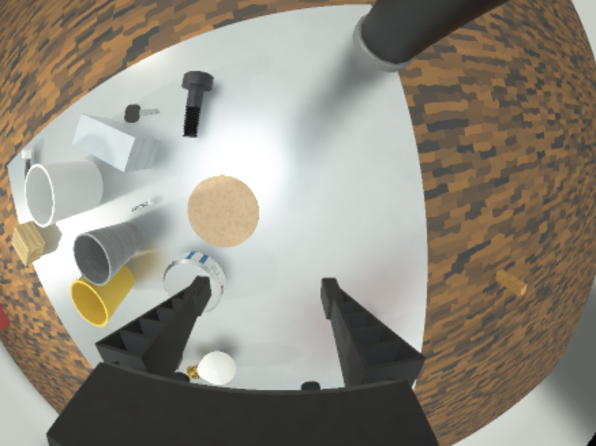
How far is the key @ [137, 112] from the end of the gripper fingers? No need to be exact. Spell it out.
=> Two hundred ninety-seven millimetres
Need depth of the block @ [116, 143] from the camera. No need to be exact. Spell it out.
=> Two hundred eighteen millimetres
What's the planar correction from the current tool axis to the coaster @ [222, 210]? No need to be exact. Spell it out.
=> Left: sixty-six millimetres, up: six millimetres
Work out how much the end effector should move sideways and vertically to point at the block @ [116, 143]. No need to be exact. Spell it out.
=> Left: one hundred seventy-eight millimetres, up: ninety-seven millimetres
